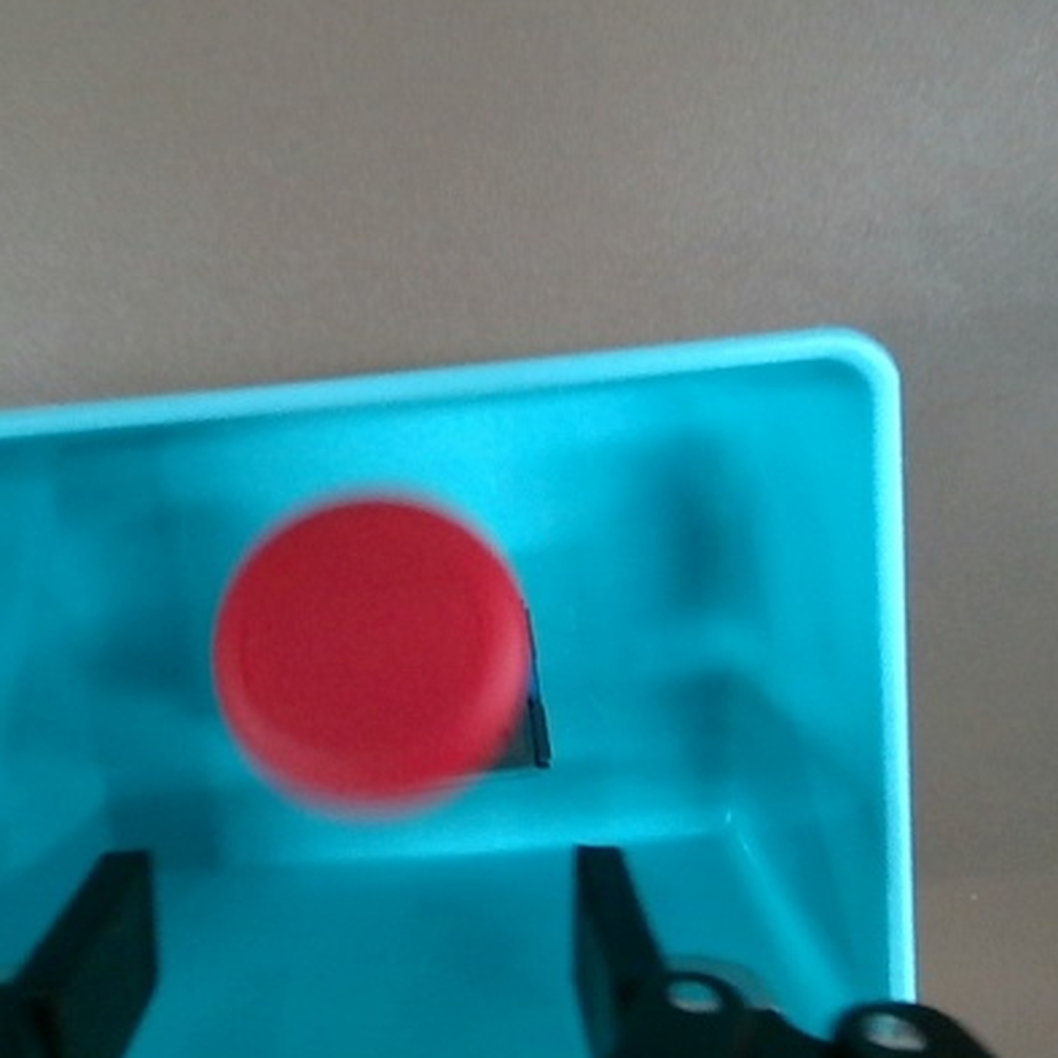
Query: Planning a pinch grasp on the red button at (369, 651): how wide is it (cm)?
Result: It's about 3.1cm across.
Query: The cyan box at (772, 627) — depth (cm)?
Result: 17.5cm, roughly.
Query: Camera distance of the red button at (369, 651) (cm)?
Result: Roughly 10.0cm.
